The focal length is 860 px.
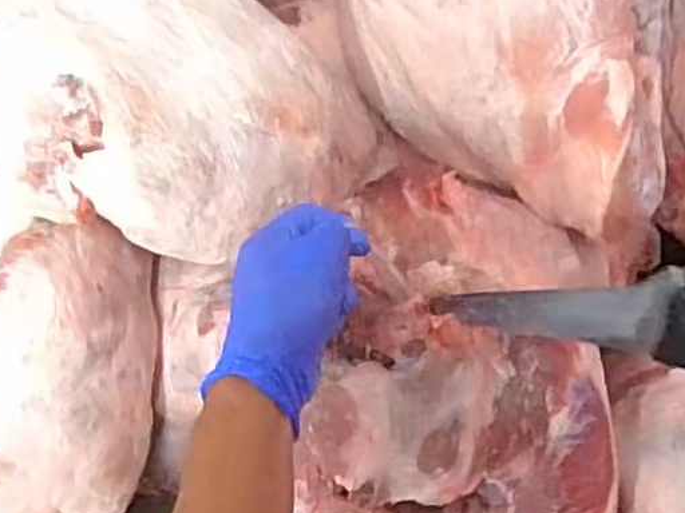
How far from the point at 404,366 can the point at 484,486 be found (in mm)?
93

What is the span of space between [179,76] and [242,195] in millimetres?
86

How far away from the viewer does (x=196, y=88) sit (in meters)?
0.576

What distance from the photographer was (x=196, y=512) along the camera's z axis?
0.406 meters

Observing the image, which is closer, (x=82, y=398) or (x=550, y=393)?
(x=550, y=393)

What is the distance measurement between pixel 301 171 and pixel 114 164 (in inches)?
4.94

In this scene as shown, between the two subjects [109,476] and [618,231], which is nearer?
[618,231]

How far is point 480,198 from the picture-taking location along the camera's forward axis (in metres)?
0.652

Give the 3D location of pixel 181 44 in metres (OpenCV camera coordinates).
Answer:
(-0.105, -0.136, 0.579)

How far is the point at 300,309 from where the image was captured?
1.626 feet

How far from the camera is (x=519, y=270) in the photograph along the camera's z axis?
0.585 meters

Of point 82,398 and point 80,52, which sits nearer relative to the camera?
point 80,52

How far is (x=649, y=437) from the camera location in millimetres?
576

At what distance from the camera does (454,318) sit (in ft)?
1.793

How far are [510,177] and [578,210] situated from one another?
0.187 feet

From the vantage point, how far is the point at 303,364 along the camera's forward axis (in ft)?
1.602

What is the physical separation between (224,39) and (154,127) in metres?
0.080

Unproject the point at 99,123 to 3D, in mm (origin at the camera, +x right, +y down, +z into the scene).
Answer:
(-153, -82, 556)

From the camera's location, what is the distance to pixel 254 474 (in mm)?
427

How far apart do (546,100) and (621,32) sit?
0.056m

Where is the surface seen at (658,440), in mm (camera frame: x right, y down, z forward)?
(214, 125, 572)
